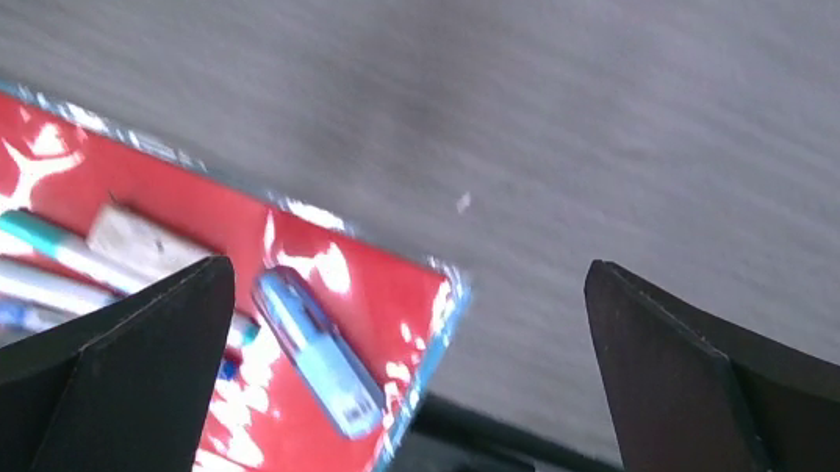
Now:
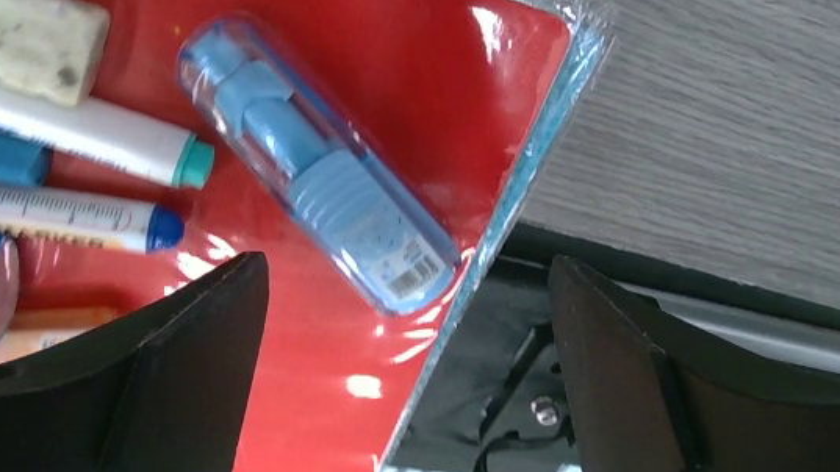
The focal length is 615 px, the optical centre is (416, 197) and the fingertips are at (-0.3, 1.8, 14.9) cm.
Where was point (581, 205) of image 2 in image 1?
[470, 388]
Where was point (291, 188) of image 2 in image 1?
[299, 356]
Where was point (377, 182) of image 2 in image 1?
[345, 357]
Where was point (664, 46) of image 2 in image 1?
[507, 294]
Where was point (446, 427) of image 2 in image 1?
out of view
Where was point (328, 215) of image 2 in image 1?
[316, 372]
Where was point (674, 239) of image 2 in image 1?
[535, 417]
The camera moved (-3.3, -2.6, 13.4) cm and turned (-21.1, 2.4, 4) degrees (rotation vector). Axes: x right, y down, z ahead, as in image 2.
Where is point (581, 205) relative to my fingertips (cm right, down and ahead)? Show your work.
In image 1: (470, 388)
Lens distortion: small
Corrected for the turn = (470, 388) rotated by (21.1, -2.4, -4) degrees = (447, 152)
Disparity in x = 447 - 581 = -134 px
Pixels from centre = 447 - 416 = 31 px
Depth = (focal length × move right - pixels from centre × move ahead) / disparity = (615 × (-3.3) - 31 × 13.4) / (-134) = (-2029.5 - 415.4) / (-134) = -2444.9 / (-134) = 18.2 cm
Right of the camera = (x - centre x) × depth / focal length = (581 - 416) × 18.2 / 615 = 4.9 cm
Down from the camera = (y - centre y) × depth / focal length = (205 - 197) × 18.2 / 615 = 0.2 cm
Offset = (right, down, depth) - fingertips = (4.9, 0.2, 18.2) - (-0.3, 1.8, 14.9) = (5.2, -1.6, 3.3) cm
Would the fingertips close on that exact spot? no
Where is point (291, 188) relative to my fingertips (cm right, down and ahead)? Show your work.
In image 1: (299, 356)
Lens distortion: small
Corrected for the turn = (299, 356) rotated by (21.1, -2.4, -4) degrees = (279, 135)
Disparity in y = 135 - 188 = -53 px
Pixels from centre = 135 - 197 = -62 px
Depth = (focal length × move down - pixels from centre × move ahead) / disparity = (615 × (-2.6) - (-62) × 13.4) / (-53) = (-1599 - (-830.8)) / (-53) = -768.2 / (-53) = 14.5 cm
Right of the camera = (x - centre x) × depth / focal length = (291 - 416) × 14.5 / 615 = -2.9 cm
Down from the camera = (y - centre y) × depth / focal length = (188 - 197) × 14.5 / 615 = -0.2 cm
Offset = (right, down, depth) - fingertips = (-2.9, -0.2, 14.5) - (-0.3, 1.8, 14.9) = (-2.6, -2.0, -0.4) cm
Would the fingertips close on that exact spot? maybe
